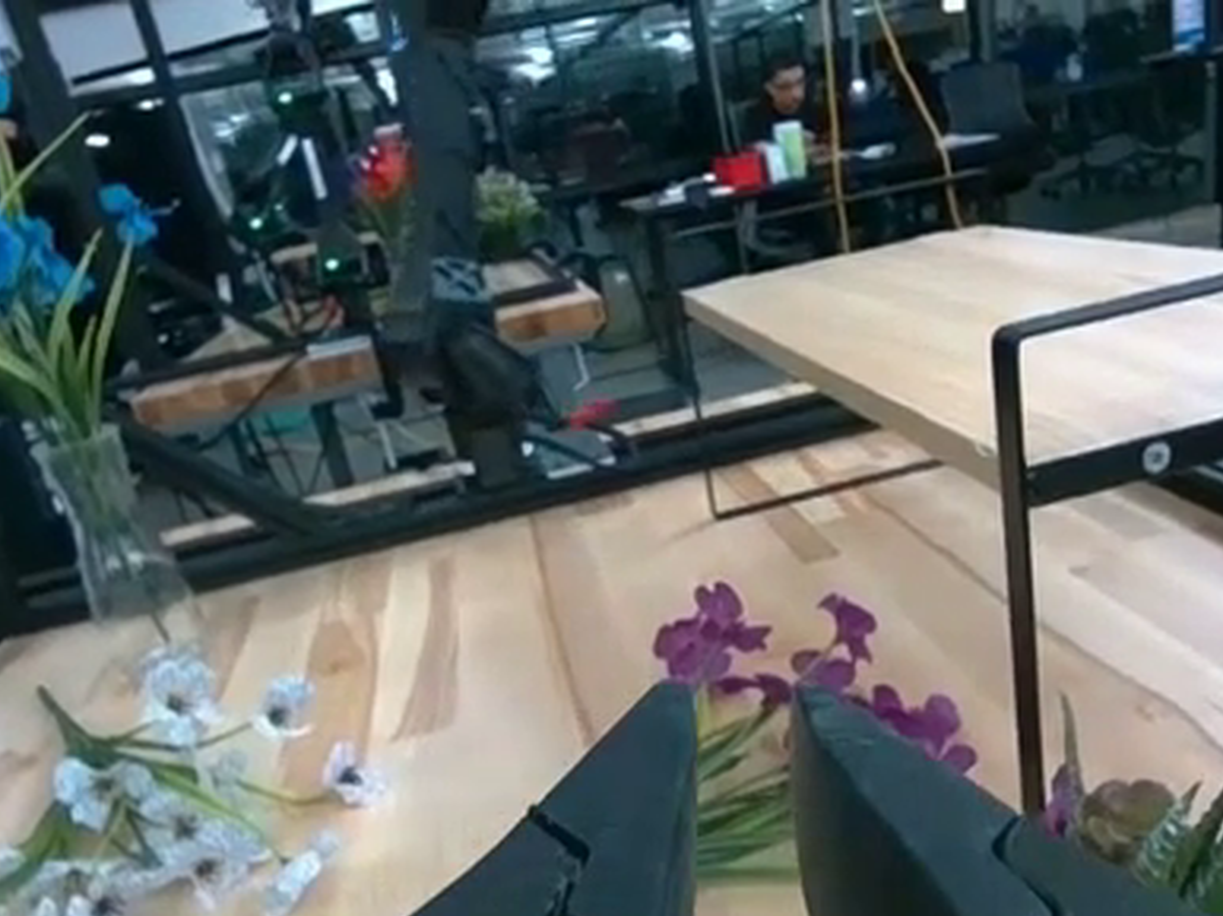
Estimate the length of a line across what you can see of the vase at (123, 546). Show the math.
Actual size ≈ 4.7 cm
Opposite edges: (78, 563), (155, 534)
Apparent size = √((155 - 78)² + (563 - 534)²) = 82 px
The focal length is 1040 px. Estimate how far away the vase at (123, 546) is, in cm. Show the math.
Depth = focal length × actual size / apparent size = 1040 × 4.7 / 82 = 59.6 cm
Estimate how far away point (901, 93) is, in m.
4.491
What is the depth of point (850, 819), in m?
0.083
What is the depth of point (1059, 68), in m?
4.405
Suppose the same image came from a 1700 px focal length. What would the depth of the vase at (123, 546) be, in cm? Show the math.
Depth = focal length × actual size / apparent size = 1700 × 4.7 / 82 = 97.4 cm
